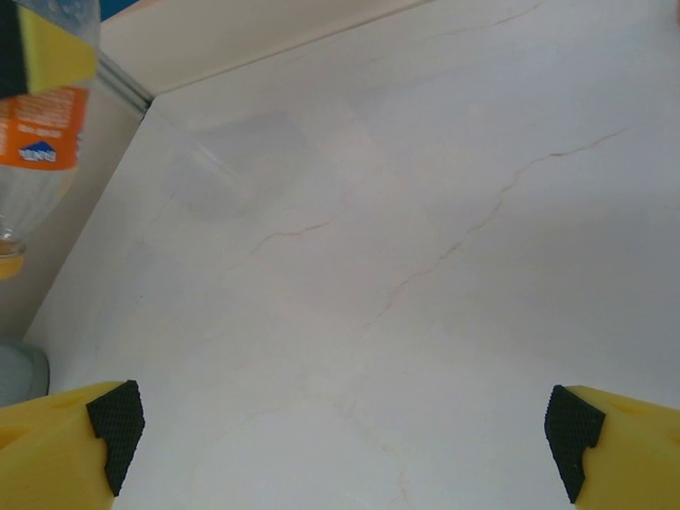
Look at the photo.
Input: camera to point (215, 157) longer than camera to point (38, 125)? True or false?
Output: True.
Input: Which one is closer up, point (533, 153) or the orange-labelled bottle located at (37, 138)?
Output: The orange-labelled bottle located at (37, 138).
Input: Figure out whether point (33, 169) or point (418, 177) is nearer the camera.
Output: Point (33, 169).
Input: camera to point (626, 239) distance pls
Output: 247 millimetres.
